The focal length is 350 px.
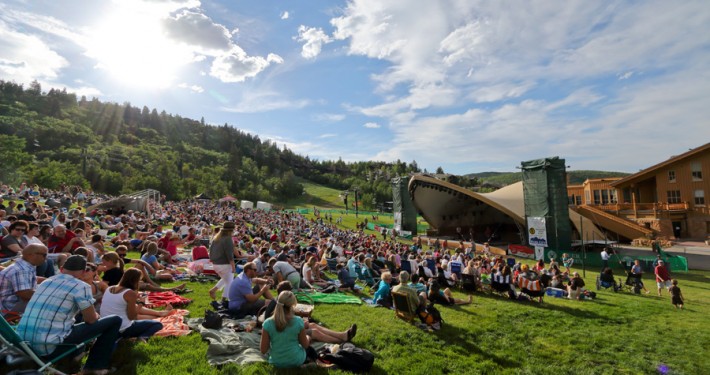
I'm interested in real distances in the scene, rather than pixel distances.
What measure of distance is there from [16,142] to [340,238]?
5761cm

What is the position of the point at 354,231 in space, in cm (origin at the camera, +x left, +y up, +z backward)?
(5, -460, -3616)

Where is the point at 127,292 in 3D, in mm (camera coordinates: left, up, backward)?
(2832, -1307, -4305)

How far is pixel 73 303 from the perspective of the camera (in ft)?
11.8

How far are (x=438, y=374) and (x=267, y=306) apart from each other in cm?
272

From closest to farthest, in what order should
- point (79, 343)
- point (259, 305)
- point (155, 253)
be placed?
1. point (79, 343)
2. point (259, 305)
3. point (155, 253)

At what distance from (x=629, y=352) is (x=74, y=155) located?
10057cm

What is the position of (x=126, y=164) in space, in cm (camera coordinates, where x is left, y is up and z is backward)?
(5274, 531, -7981)

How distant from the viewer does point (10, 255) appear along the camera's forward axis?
6543 mm

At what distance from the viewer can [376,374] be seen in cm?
465

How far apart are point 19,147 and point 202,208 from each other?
38.2 metres

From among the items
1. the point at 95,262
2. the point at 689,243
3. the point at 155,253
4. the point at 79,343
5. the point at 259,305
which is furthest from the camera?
the point at 689,243

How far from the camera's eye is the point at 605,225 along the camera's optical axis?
32.3m

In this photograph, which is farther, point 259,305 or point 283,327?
point 259,305

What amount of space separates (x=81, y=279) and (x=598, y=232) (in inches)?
1443

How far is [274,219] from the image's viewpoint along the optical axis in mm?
34500

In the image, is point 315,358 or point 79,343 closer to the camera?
point 79,343

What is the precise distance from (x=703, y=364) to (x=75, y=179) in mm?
71297

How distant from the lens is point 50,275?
6.16 meters

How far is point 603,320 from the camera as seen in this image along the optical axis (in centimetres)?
836

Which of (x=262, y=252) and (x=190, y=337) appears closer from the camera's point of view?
(x=190, y=337)

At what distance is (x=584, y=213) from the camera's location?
3475 cm

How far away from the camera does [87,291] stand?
3695 millimetres
